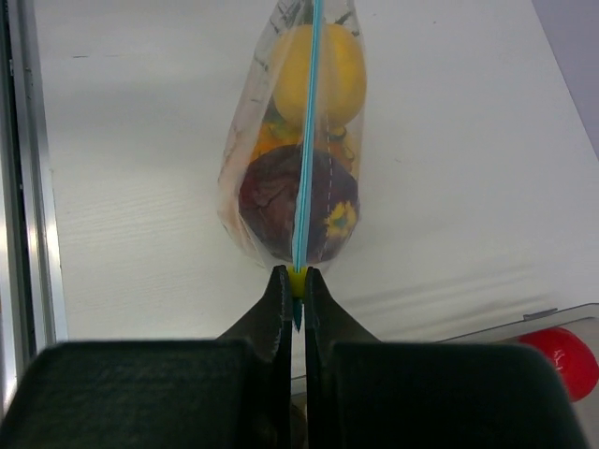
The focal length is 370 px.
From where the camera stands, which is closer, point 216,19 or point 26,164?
point 26,164

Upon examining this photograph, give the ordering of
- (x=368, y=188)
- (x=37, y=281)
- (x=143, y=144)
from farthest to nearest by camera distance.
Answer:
(x=368, y=188)
(x=143, y=144)
(x=37, y=281)

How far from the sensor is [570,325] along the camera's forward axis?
36.6 cm

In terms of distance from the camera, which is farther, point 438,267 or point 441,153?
point 441,153

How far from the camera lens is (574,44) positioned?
522 mm

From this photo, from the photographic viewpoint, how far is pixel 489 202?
1.545 feet

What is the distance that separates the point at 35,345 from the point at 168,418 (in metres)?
0.409

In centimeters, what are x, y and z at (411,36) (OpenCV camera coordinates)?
(15.2, -27.0, 51.2)

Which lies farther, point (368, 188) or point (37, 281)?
point (368, 188)

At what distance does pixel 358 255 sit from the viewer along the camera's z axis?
1.386ft

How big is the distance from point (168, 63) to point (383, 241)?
33.4 cm

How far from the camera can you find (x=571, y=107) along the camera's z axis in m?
0.533

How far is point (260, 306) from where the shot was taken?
0.101m

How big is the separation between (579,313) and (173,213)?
42.8cm

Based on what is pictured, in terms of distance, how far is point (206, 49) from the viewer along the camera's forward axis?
44.9 cm

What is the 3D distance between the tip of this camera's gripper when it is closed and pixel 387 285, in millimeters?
293

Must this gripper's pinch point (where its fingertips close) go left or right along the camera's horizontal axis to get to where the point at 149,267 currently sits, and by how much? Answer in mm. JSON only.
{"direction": "left", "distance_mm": 158}

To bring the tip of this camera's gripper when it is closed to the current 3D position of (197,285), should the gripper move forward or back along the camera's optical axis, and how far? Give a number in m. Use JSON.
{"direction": "forward", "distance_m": 0.233}

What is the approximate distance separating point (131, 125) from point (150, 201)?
92mm

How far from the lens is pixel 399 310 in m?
0.416

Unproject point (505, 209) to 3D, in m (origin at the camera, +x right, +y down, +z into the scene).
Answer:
(0.263, -0.025, 0.473)

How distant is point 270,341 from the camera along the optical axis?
3.02 inches

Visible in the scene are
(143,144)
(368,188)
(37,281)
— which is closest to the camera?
(37,281)

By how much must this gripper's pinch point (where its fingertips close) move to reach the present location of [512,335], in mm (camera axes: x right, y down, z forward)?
(198, 81, 192)

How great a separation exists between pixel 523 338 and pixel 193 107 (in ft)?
1.438

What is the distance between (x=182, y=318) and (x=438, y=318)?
0.934ft

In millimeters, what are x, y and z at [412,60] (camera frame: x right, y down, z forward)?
(150, -232, 502)
